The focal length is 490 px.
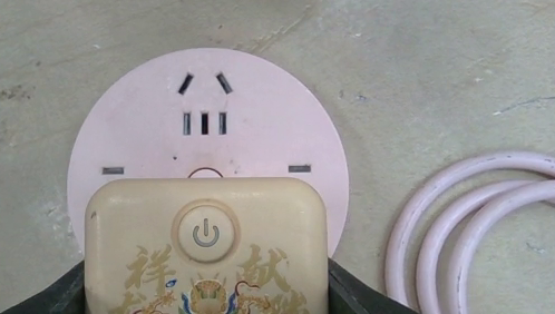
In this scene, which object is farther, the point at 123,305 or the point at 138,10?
the point at 138,10

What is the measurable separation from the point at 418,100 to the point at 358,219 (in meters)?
0.054

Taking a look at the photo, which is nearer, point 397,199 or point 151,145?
point 151,145

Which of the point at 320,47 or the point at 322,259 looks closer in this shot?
the point at 322,259

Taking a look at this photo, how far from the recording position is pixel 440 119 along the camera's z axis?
20.5cm

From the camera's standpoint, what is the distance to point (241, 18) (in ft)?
0.683

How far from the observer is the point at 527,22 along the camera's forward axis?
0.212 m

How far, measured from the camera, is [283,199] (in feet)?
0.368

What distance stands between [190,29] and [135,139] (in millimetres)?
61

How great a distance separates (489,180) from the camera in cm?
20.3

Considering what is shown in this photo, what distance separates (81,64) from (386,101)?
5.09 inches

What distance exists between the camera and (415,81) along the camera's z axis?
8.16 inches

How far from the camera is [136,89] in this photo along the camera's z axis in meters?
0.172

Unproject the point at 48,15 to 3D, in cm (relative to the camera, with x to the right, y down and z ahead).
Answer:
(-10.1, -6.3, 20.5)

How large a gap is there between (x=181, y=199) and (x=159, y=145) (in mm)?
66

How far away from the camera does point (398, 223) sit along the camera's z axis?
199 millimetres

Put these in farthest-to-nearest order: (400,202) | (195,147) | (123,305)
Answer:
(400,202)
(195,147)
(123,305)

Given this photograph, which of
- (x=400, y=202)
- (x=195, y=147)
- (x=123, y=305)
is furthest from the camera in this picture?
(x=400, y=202)

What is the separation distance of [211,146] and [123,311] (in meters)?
0.078

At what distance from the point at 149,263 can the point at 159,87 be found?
0.083 meters

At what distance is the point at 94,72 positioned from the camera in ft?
0.665

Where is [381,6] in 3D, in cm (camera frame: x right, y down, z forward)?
(4.2, -6.2, 21.1)

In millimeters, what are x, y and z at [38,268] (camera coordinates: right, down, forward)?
(-101, 47, 191)
